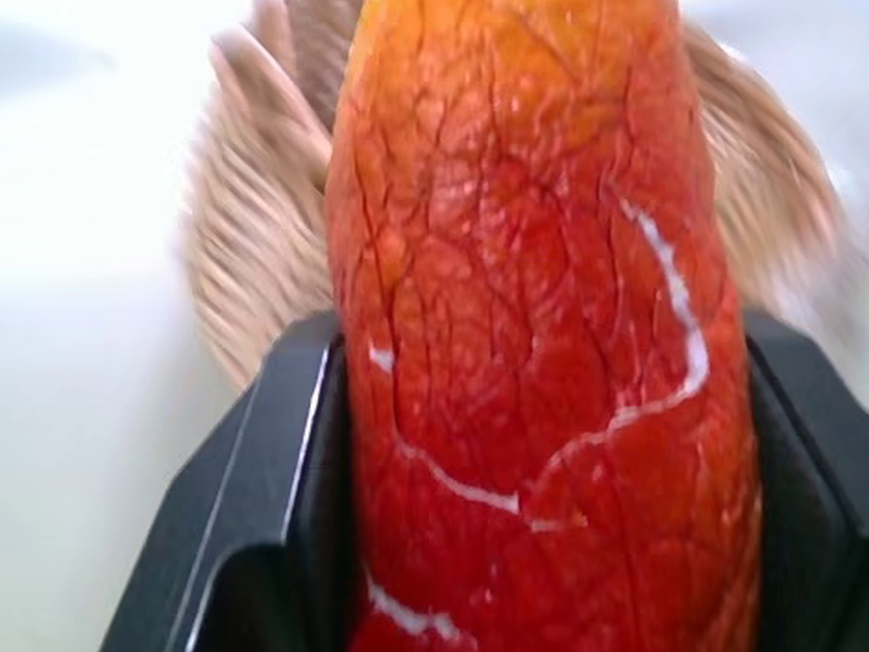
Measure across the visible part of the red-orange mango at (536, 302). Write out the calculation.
Real span ≈ 3.8 cm
Opposite edges: (337, 308), (738, 297)
Span in pixels = sqrt((738 - 337)^2 + (308 - 297)^2) = 401 px
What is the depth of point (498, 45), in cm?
6.9
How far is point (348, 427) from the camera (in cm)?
6.9
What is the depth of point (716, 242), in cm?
7.0
